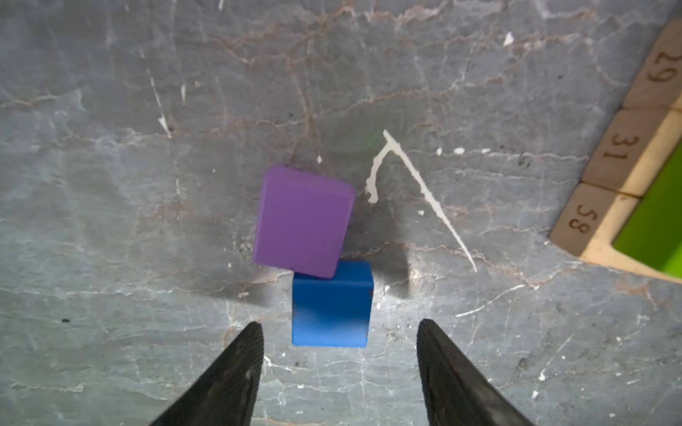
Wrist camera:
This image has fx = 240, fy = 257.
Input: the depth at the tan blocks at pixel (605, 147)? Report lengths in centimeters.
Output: 8.5
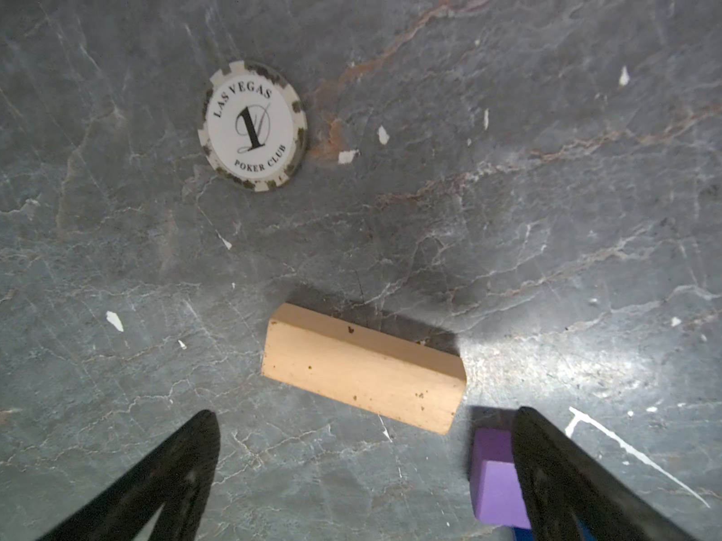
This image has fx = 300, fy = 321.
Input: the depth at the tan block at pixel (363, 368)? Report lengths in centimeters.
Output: 11.4
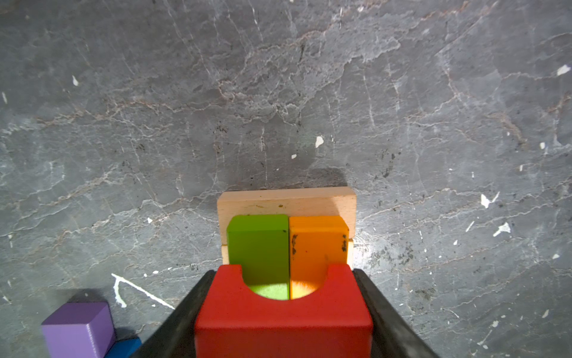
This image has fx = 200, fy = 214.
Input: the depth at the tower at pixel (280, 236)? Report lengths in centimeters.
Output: 9.5
